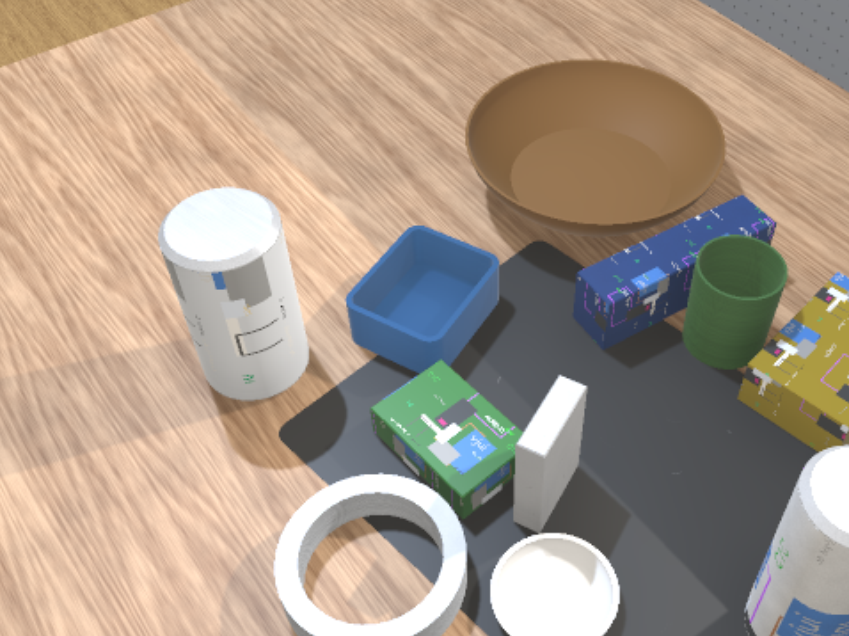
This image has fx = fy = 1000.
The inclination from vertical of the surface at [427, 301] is 90 deg.
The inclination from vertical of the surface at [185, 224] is 90 deg.
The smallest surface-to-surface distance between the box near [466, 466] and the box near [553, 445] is 0.7 cm.
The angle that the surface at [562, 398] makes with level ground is 0 deg.
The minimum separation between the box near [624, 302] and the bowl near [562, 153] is 0.9 cm.
